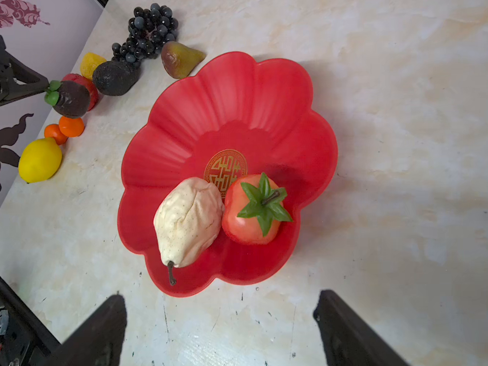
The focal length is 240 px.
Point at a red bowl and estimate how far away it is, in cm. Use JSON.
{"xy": [221, 83], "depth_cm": 31.5}
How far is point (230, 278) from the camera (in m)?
0.199
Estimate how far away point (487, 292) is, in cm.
16.6
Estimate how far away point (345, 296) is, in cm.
20.2
